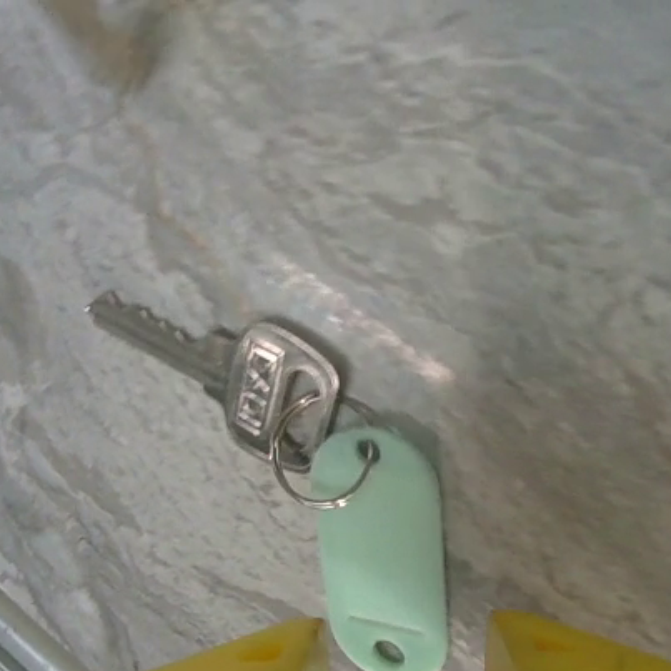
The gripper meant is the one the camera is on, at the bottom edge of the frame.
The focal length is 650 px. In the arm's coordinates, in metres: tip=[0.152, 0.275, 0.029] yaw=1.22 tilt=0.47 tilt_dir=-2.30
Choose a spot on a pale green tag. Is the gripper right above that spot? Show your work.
Pale green tag: pixel (387, 560)
Going straight down, the gripper lands at: (438, 606)
Error right in the image ≈ -0.008 m
Error up in the image ≈ 0.008 m
Image right, in the arm's axes = (cos(yaw), sin(yaw)) = (cos(1.22), sin(1.22)) = (0.344, 0.939)
Image up, in the arm's axes = (-sin(yaw), cos(yaw)) = (-0.939, 0.344)
Move = error right × image right + error up × image up = -0.008 × (0.344, 0.939) + 0.008 × (-0.939, 0.344) = (-0.010, -0.005) m
Goal = tip + move = (0.152, 0.275) + (-0.010, -0.005) = (0.142, 0.270) m
Length of the move = √((-0.010)² + (-0.005)²) = 0.011 m
Lined up (within 0.02 m)? 0.011 < 0.02, so yes
